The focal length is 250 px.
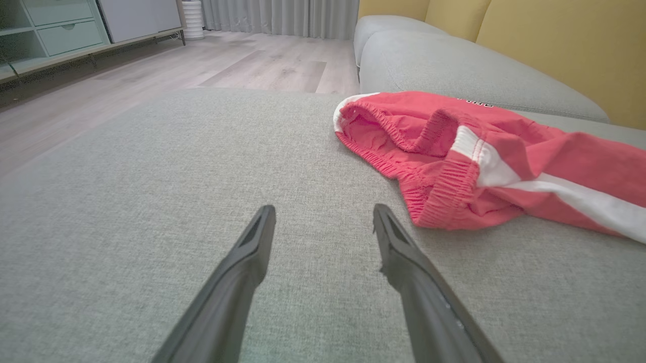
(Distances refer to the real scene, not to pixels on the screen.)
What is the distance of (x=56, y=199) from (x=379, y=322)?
0.830 feet

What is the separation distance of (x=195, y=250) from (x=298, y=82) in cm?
168.6

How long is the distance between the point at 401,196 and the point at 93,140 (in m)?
0.328

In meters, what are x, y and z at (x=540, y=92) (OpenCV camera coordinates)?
(0.518, -0.240, 0.566)

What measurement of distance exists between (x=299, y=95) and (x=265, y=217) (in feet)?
1.073

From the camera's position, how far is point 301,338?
4.82 inches

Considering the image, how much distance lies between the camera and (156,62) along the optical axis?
1868 mm

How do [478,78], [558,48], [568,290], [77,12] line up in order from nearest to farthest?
[568,290]
[478,78]
[558,48]
[77,12]

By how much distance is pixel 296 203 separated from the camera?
0.601ft

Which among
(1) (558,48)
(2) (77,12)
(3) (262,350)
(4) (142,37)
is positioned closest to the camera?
(3) (262,350)

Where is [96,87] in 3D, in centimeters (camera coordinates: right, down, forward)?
(-133.8, -62.1, 139.5)

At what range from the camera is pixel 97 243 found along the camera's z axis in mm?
155

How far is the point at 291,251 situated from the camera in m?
0.155

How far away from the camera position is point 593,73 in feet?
2.123

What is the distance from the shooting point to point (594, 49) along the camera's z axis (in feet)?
2.129

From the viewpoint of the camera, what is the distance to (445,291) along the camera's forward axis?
6.7 centimetres

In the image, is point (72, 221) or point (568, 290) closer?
point (568, 290)

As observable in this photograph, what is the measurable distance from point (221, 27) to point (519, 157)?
403.7 centimetres

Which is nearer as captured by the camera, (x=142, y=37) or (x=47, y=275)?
(x=47, y=275)

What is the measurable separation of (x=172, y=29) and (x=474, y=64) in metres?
2.638

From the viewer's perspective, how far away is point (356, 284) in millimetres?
141

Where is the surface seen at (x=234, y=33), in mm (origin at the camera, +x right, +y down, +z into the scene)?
(-1133, -2044, 3107)

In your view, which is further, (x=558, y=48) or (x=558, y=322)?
(x=558, y=48)
